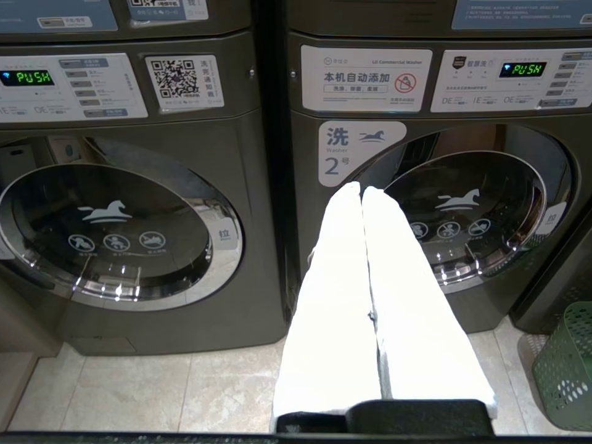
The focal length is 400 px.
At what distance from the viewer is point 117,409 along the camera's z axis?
1240 mm

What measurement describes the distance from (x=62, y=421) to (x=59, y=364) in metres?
0.202

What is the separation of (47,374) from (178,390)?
17.61 inches

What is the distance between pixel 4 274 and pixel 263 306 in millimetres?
618

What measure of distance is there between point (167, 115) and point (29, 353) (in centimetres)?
112.4

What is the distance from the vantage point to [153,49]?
58.7cm

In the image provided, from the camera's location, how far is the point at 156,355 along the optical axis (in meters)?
1.324

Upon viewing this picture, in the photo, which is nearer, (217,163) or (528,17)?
(528,17)

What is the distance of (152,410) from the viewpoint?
1.226m

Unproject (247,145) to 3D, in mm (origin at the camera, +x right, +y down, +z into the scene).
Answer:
(-84, -136, 739)

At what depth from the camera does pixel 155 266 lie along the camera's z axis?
0.988m

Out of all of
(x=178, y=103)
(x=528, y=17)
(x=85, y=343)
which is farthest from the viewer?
(x=85, y=343)

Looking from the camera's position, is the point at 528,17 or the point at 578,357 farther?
the point at 578,357

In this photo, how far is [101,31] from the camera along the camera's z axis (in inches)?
22.10

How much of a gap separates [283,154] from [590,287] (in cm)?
94.4

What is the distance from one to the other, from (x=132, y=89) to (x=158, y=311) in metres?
0.653

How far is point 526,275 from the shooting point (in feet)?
3.519

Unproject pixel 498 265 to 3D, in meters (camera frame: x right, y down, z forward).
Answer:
(0.518, 0.111, 1.009)

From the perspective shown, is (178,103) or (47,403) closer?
(178,103)

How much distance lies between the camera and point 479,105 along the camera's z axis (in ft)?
2.126

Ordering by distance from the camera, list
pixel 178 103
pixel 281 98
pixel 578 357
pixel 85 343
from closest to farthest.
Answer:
pixel 178 103 → pixel 281 98 → pixel 578 357 → pixel 85 343

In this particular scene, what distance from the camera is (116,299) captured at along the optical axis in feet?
3.411

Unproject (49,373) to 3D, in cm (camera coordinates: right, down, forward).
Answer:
(-78.4, 48.4, 135.2)
